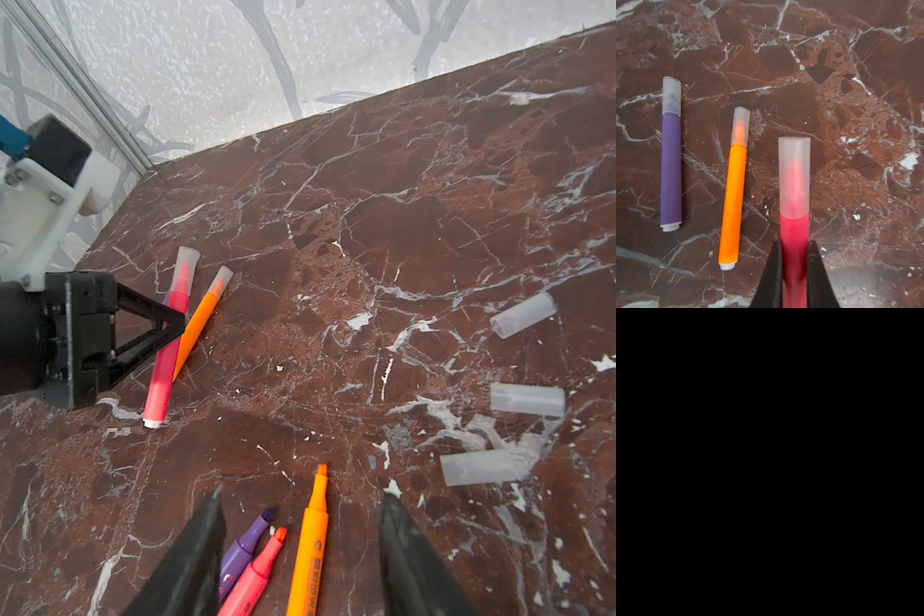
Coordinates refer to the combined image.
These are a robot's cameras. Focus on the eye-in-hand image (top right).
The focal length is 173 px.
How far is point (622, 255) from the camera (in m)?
0.151
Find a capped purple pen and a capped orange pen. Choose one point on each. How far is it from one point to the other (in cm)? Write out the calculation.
Capped purple pen: at (671, 171), depth: about 15.5 cm
Capped orange pen: at (734, 202), depth: about 15.2 cm
Offset across the image: about 6.4 cm
Depth offset = 15.5 - 15.2 = 0.3 cm
Total distance = sqrt(offset across the image^2 + depth offset^2) = sqrt(6.4^2 + 0.3^2) = 6.4 cm
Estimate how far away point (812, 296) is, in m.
0.062
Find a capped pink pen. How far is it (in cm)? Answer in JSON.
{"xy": [794, 231], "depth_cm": 8.4}
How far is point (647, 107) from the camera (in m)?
0.178
